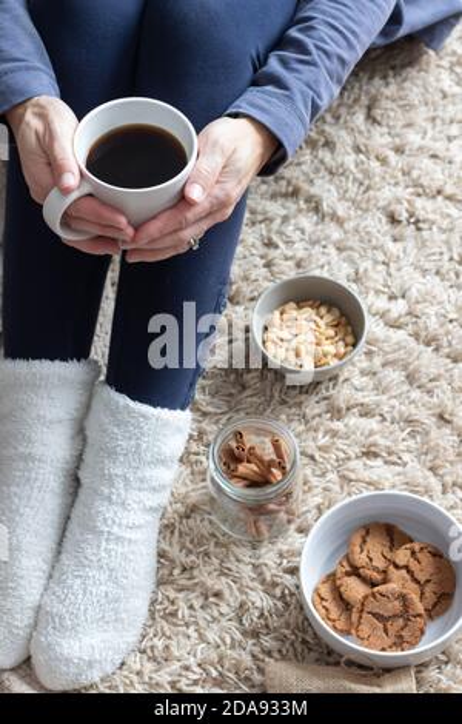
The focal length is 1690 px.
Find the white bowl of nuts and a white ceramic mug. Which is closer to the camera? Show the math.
White bowl of nuts: at (308, 327), depth ≈ 164.5 cm
White ceramic mug: at (116, 194), depth ≈ 129.9 cm
Comparison: 129.9 < 164.5
Closer to the camera: white ceramic mug
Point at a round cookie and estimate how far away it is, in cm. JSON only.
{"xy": [424, 576], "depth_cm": 151.3}
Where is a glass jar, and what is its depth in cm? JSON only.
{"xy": [254, 501], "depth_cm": 153.0}
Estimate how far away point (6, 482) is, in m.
1.533
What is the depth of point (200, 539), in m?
1.578
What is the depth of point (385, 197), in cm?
173.9
